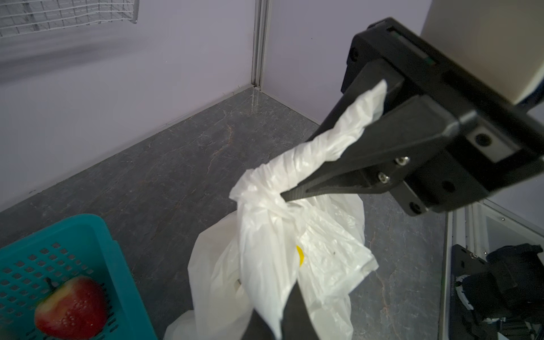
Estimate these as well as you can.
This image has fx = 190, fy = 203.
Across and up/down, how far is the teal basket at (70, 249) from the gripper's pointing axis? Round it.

You'd move 0.27 meters left and 0.12 meters down.

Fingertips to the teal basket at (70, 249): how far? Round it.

Looks like 0.32 meters.

